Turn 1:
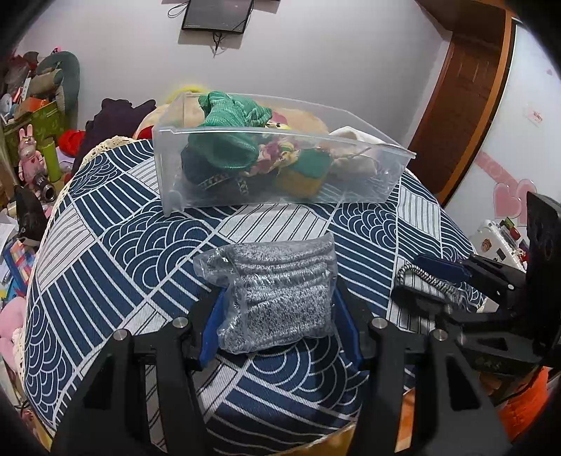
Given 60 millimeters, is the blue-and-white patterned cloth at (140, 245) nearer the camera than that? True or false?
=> false
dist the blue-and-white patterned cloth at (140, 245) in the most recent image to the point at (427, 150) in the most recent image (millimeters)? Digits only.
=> 2380
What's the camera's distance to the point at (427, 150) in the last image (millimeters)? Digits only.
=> 1724
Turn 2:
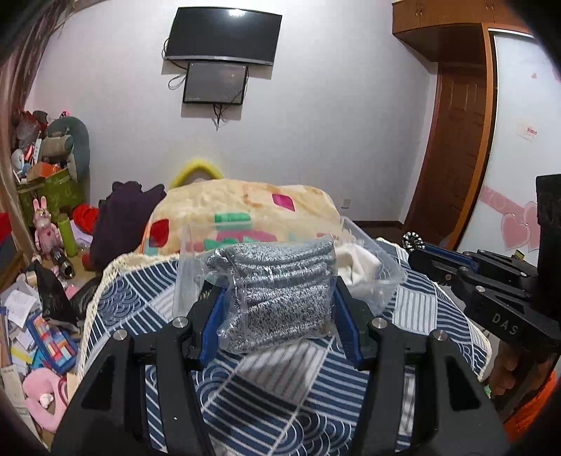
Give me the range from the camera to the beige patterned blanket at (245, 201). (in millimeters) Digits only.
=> 723
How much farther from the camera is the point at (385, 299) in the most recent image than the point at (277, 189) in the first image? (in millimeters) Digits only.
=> 50
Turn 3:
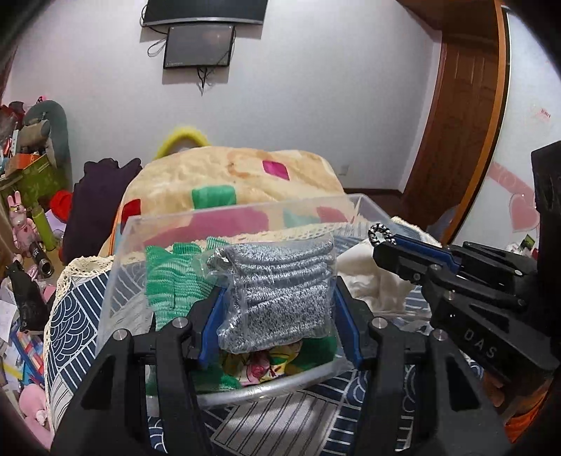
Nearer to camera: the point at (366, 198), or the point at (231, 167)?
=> point at (366, 198)
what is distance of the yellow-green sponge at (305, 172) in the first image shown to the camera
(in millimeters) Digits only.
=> 180
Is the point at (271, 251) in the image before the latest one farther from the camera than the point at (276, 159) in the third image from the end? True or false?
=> false
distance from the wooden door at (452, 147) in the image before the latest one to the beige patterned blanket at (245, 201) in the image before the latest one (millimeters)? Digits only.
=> 2054
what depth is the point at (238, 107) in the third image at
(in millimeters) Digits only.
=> 1209
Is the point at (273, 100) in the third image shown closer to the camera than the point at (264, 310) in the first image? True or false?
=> false
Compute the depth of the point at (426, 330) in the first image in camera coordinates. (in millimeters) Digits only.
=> 125
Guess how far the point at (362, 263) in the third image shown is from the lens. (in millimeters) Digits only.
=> 180
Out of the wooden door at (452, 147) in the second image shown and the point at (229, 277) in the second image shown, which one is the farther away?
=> wooden door at (452, 147) in the second image shown
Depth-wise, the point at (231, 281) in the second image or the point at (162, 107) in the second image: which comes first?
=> point at (231, 281) in the second image
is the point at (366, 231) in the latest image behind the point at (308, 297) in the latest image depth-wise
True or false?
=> true
